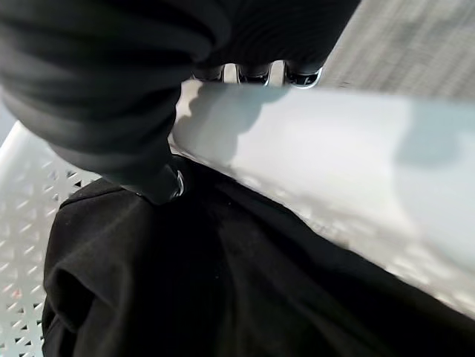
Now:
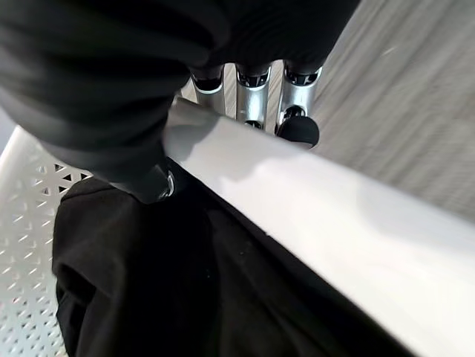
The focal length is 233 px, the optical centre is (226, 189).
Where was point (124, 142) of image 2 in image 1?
on the gripper
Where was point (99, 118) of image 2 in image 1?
on the gripper
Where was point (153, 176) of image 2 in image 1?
on the gripper
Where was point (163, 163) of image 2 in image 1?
on the gripper
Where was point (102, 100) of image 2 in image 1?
on the gripper
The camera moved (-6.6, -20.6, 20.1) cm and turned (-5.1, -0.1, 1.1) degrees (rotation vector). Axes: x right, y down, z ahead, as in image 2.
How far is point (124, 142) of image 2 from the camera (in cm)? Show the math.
In image 1: it moves with the camera, so can't triangulate
Depth ~ 7.5 cm
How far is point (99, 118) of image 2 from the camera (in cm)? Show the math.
In image 1: it moves with the camera, so can't triangulate
Depth ~ 7.1 cm
